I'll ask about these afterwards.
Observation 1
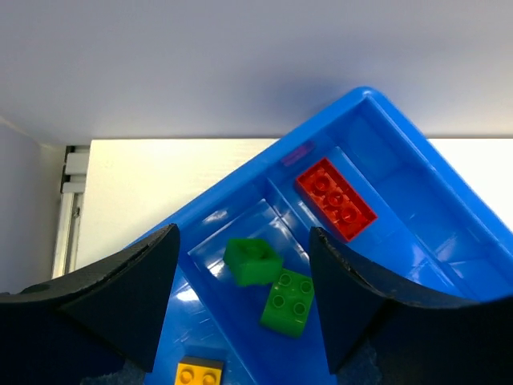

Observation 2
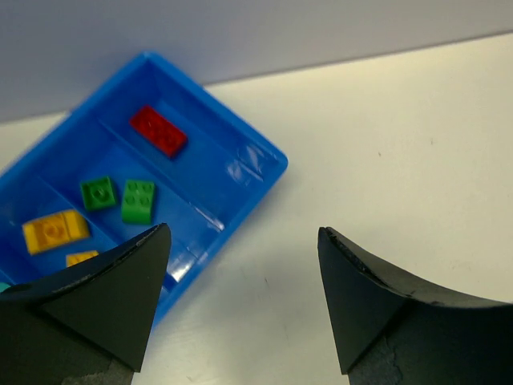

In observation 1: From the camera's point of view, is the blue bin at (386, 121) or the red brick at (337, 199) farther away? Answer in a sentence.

That would be the red brick.

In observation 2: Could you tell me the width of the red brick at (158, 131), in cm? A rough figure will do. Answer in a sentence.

That'd be about 3 cm.

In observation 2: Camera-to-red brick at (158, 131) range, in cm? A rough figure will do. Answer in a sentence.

I'd estimate 37 cm.

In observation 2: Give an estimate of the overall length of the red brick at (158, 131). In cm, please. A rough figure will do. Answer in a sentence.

It's about 7 cm long.

